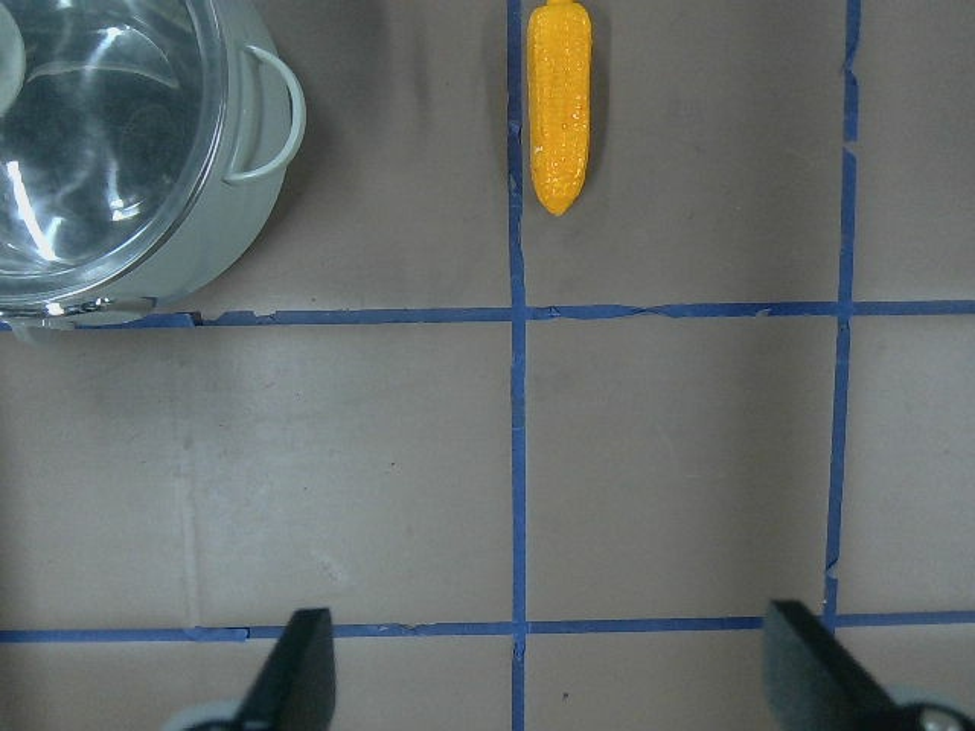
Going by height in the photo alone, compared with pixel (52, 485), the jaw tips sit lower.
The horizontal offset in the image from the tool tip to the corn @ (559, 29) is 3.2 cm right.
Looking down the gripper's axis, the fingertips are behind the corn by 31.9 cm.
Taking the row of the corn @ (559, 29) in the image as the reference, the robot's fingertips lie below it.
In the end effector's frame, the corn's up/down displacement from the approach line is 24.7 cm up.
